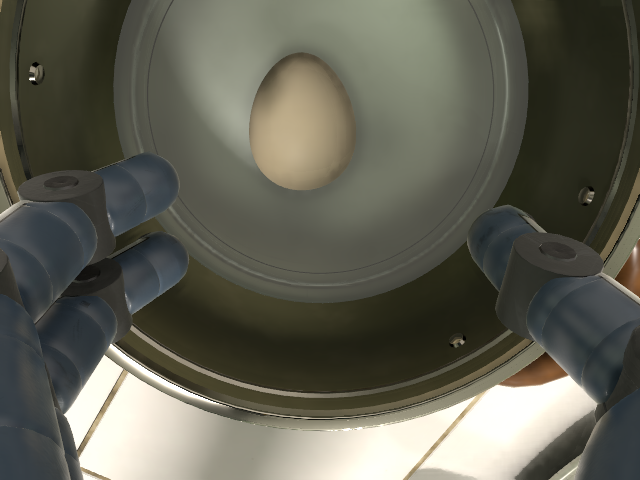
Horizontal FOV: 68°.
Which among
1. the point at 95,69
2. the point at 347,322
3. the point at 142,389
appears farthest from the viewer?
the point at 142,389

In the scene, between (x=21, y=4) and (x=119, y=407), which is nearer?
(x=21, y=4)

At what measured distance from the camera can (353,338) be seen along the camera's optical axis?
0.215 m

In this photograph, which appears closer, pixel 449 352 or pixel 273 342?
pixel 449 352

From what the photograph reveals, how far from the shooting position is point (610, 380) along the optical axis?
3.23 inches

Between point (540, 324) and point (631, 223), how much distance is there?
7.3 cm

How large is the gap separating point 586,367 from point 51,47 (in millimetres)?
177

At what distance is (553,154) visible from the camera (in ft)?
0.634

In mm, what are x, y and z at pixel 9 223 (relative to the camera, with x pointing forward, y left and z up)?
(82, 54, 3)

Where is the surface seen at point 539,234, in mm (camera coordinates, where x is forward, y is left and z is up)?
(110, -51, 1)

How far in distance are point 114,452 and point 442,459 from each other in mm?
219

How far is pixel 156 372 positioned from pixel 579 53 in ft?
0.608

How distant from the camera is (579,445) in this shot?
0.318 meters

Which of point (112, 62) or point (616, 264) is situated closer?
point (616, 264)

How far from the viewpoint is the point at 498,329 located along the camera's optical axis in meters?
0.177

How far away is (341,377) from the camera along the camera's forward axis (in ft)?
0.623

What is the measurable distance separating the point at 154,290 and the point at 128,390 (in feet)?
0.686

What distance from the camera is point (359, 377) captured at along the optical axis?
189 mm

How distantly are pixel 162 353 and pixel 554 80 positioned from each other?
0.607 ft

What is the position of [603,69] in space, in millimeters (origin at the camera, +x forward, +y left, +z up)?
(157, -94, 57)

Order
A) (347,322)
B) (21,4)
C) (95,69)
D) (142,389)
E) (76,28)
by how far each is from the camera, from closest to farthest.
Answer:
(21,4) → (76,28) → (95,69) → (347,322) → (142,389)

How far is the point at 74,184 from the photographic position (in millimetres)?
98

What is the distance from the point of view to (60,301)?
3.97 inches
